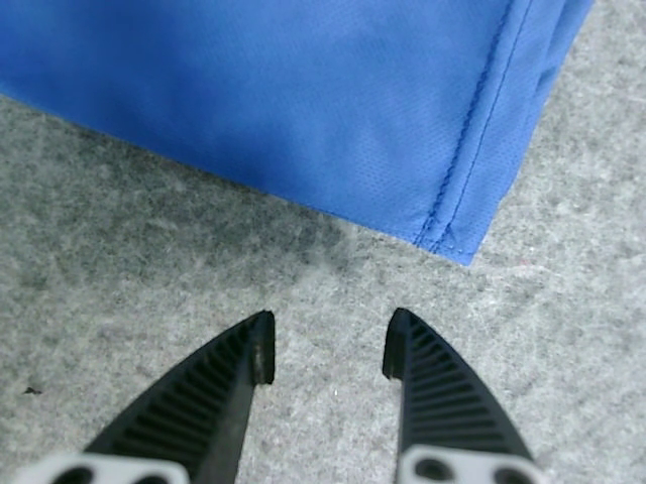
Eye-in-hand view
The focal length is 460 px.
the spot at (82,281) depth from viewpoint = 15.1 cm
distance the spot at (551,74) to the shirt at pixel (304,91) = 7.9 cm
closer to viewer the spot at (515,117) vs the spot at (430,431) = The spot at (430,431)
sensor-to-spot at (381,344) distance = 15.4 cm
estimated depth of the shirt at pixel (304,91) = 14.3 cm
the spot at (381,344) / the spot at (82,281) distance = 10.1 cm
